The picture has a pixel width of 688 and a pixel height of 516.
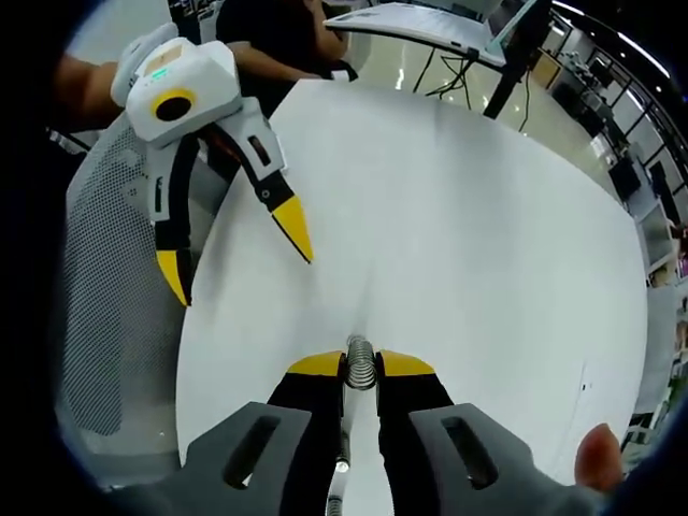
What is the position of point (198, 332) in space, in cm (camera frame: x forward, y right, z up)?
(19.0, -16.1, -8.0)

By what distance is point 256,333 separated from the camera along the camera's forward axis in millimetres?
195

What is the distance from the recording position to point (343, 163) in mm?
265

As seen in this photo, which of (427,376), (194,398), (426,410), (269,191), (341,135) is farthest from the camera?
(341,135)

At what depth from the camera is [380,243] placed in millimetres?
232

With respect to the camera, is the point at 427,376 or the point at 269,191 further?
the point at 269,191

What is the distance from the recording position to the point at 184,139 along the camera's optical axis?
112 mm

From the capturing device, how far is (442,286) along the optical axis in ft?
0.723

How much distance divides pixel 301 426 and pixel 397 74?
198.4cm

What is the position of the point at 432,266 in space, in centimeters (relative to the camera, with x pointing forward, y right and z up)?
(22.7, 8.4, -1.1)

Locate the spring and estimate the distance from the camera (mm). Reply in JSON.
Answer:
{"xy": [362, 364], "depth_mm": 109}

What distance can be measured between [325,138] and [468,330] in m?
0.293

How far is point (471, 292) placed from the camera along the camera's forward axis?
219 millimetres

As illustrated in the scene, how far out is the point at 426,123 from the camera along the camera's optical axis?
0.305 m

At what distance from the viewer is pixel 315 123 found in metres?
0.290

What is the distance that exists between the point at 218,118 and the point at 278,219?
3.35 inches

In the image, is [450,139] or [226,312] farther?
[450,139]
